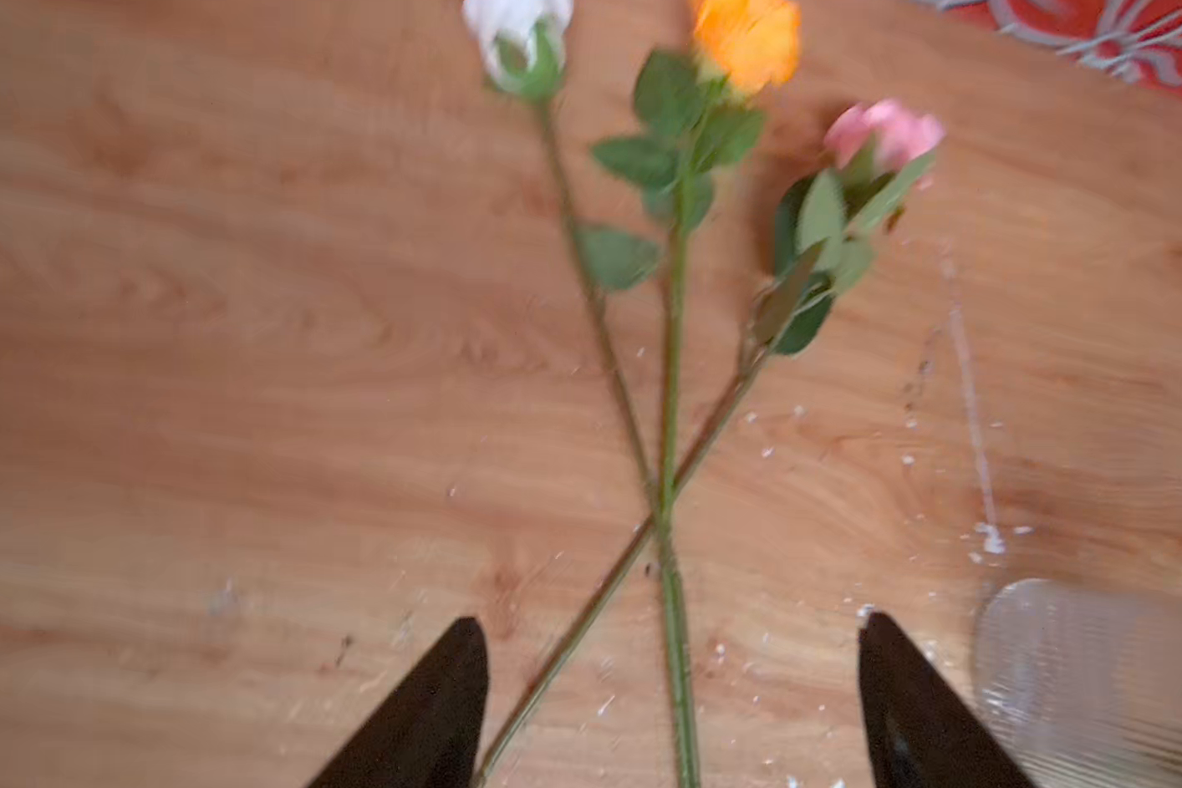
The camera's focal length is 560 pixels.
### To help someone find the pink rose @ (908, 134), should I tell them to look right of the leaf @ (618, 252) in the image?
yes

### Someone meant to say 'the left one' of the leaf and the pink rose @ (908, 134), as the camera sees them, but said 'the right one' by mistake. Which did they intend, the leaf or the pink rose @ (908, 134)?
the leaf

